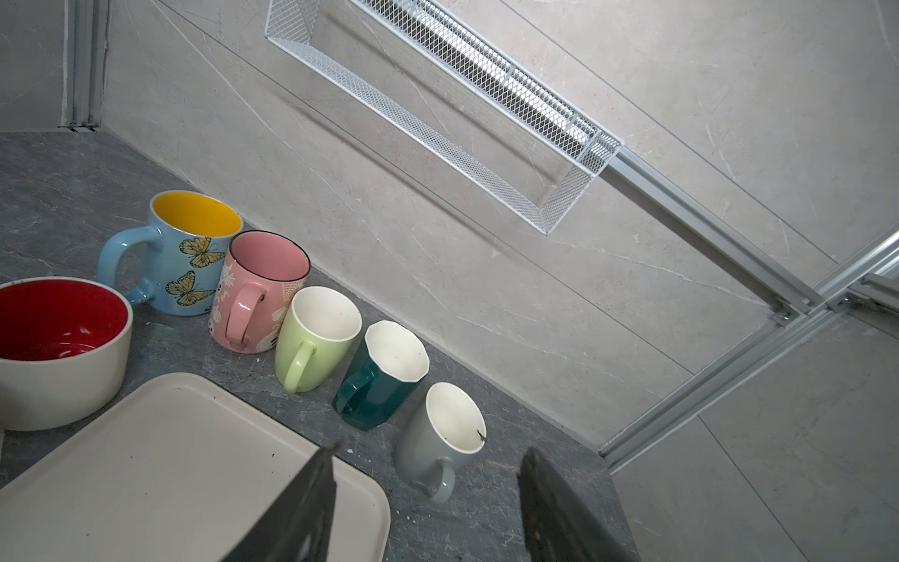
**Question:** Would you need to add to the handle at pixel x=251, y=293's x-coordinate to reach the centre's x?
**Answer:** yes

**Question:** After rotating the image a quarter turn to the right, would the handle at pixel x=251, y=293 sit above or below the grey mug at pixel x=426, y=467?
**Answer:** above

